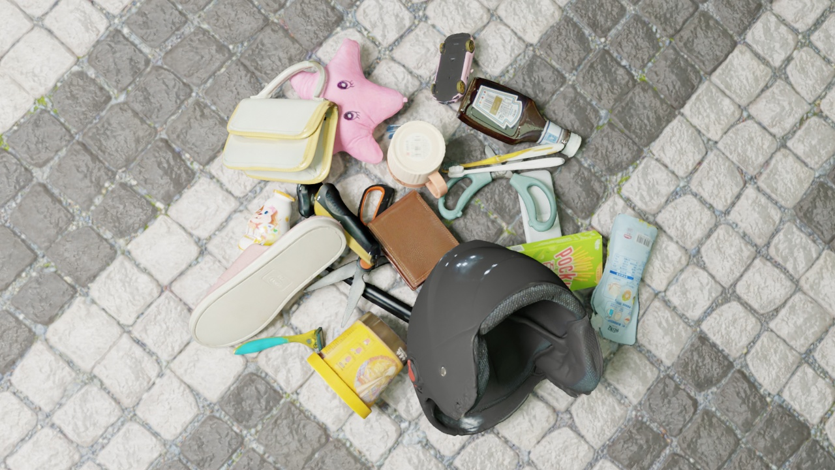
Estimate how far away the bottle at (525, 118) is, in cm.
93.9
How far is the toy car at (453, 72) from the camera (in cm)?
93.2
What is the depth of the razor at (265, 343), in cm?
89.1
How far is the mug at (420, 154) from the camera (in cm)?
88.9
